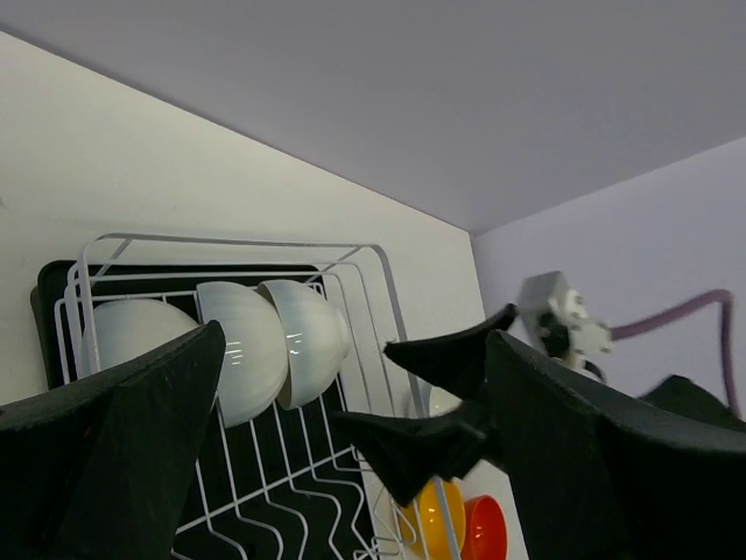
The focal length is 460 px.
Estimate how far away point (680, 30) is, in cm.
51.2
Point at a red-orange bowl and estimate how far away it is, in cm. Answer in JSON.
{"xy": [485, 541], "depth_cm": 70.8}
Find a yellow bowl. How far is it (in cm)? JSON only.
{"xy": [431, 524], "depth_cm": 63.1}
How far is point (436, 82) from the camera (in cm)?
54.4
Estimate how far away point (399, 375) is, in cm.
70.7
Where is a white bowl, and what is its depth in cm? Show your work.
Location: (317, 331)
Edge pixels: (298, 282), (319, 396)
Size in pixels = sqrt((319 - 298)**2 + (396 - 282)**2) = 116 px
True size ~ 10.1 cm
Depth = focal length * true size / size in pixels = 460 * 10.1 / 116 = 40.1 cm
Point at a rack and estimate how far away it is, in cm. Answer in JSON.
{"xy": [237, 518], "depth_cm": 39.1}
